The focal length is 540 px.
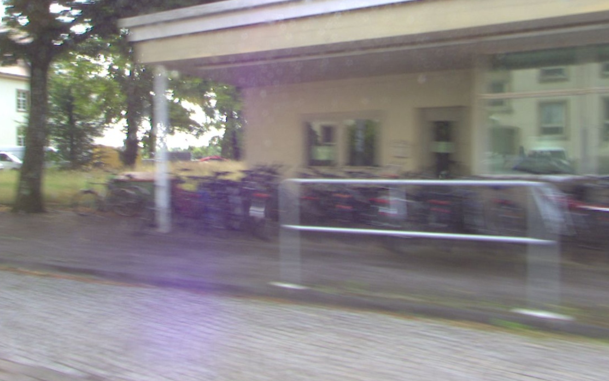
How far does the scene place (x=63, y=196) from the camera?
14.7 m

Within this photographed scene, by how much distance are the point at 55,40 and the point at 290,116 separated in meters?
6.37

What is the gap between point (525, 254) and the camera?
310 inches

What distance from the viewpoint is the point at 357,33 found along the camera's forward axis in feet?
26.1

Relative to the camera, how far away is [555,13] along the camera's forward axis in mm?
7080

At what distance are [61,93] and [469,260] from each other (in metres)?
35.2

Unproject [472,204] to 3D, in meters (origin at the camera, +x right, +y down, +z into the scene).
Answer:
(2.48, 0.19, 8.61)

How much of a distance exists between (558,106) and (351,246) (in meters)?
7.23

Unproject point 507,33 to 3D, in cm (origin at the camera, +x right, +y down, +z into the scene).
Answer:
(277, -210, 785)

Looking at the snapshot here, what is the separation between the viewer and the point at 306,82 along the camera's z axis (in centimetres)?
1255

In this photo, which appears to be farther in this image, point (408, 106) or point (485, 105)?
point (408, 106)

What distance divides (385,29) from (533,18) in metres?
1.83

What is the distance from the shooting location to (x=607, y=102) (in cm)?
1264

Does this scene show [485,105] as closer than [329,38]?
No

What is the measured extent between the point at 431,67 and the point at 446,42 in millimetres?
3118

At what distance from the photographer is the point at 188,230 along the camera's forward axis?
9.77 m

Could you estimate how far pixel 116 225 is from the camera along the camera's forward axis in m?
10.3

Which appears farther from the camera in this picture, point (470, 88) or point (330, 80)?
point (330, 80)

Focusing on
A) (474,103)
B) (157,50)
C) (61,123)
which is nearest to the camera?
(157,50)

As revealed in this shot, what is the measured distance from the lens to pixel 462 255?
776 cm

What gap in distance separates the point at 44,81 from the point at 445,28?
9.79 metres

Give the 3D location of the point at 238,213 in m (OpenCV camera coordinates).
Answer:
(-1.25, 0.42, 10.10)

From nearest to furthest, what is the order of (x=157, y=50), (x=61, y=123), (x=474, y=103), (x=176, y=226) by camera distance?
(x=157, y=50) < (x=176, y=226) < (x=474, y=103) < (x=61, y=123)
